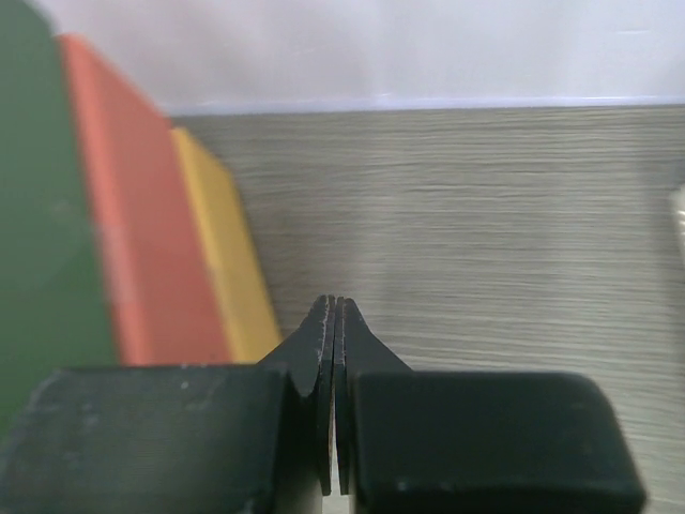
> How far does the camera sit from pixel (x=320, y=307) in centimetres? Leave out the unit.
13.1
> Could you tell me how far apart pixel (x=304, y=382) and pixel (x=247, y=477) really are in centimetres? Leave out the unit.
4.3
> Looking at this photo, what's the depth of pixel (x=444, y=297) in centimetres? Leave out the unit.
25.9
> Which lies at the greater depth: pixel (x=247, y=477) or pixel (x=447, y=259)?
pixel (x=447, y=259)
